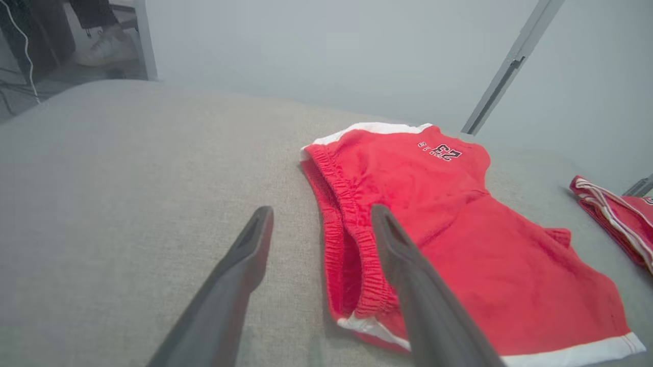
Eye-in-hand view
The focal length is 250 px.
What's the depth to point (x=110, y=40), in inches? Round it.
52
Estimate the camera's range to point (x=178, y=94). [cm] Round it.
37
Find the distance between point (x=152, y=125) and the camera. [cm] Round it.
30
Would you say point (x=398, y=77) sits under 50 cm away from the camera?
No.
